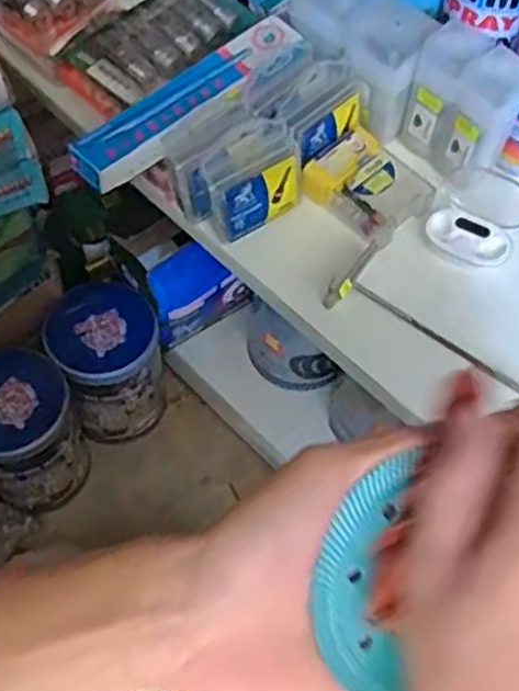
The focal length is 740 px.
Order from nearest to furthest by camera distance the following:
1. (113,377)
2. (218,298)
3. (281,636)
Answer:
1. (281,636)
2. (113,377)
3. (218,298)

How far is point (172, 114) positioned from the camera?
54.1cm

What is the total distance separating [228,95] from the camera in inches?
21.92

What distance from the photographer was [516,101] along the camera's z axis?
0.520 metres

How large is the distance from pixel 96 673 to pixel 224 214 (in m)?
0.346

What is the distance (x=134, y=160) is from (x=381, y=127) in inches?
7.92

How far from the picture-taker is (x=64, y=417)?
704mm

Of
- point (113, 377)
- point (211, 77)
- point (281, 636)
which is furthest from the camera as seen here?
point (113, 377)

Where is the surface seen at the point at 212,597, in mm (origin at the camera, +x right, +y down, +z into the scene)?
(-17, 88, 255)

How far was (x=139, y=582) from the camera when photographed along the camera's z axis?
26.0cm

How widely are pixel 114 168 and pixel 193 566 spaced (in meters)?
0.339

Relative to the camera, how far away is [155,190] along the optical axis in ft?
1.916

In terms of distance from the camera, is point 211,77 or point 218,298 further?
point 218,298

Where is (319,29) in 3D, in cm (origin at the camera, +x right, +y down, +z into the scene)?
(4.5, -24.1, 57.5)

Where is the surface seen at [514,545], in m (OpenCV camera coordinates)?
(0.082, 0.065, 0.240)

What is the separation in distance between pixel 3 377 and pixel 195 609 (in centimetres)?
52.3

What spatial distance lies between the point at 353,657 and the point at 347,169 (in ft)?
1.228

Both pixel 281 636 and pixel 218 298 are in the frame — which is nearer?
pixel 281 636

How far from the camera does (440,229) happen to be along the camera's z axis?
548 millimetres

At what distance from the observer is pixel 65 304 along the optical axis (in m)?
0.759

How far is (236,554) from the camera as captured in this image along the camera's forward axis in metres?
0.255

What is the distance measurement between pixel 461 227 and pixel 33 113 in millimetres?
620

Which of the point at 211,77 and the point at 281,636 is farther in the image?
the point at 211,77
